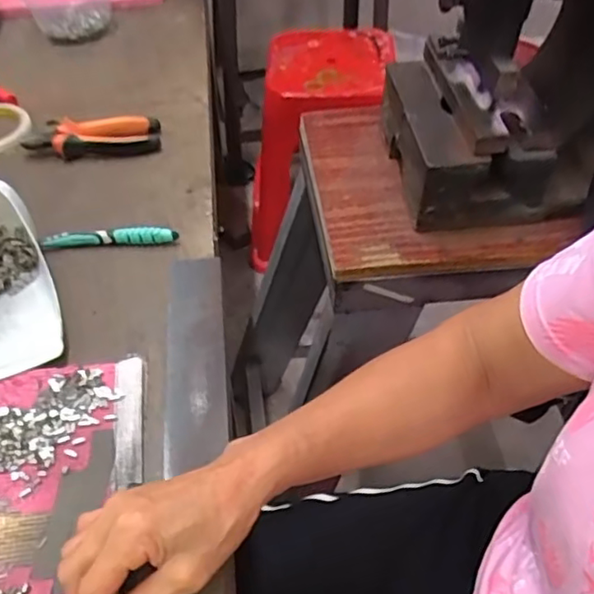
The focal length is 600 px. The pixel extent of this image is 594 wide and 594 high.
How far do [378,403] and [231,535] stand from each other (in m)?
0.131

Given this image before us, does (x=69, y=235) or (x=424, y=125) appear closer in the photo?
(x=69, y=235)

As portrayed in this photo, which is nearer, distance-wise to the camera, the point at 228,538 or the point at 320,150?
the point at 228,538

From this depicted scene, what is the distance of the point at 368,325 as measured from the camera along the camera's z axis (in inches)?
27.39

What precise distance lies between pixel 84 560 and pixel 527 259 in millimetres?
520

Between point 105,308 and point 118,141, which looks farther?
point 118,141

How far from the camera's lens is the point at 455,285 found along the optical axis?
0.657 metres

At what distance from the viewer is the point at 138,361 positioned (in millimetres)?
485

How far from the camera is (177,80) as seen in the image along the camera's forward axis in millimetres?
794

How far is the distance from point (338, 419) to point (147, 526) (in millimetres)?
140

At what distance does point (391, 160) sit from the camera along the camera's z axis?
0.749 m

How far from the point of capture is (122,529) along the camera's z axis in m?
0.305

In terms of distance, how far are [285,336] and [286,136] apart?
53.5 centimetres

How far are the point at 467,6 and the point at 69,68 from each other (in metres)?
0.514

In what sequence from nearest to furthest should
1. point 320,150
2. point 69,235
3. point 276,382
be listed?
point 69,235
point 320,150
point 276,382

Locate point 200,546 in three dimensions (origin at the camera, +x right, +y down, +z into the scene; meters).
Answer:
(-0.054, 0.138, 0.317)

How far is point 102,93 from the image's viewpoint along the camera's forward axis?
2.609 ft

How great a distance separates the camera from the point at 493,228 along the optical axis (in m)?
0.661

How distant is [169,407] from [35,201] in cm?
34.2

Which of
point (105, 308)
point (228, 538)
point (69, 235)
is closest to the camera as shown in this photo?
point (228, 538)

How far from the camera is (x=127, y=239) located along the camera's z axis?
23.44 inches

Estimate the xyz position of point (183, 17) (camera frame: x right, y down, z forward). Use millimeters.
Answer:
(-163, -388, 923)

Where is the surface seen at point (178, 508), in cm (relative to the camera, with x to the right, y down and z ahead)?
(-6.6, 11.8, 32.1)
